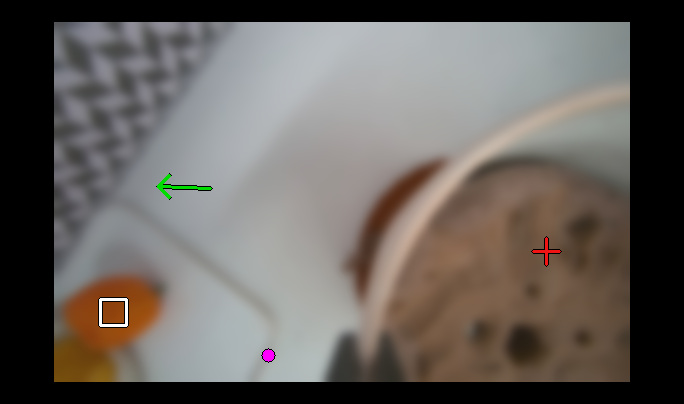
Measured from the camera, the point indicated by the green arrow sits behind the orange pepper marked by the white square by 6.0 cm.
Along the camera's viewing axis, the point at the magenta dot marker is 23.0 cm out.
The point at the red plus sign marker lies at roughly 10.9 cm from the camera.
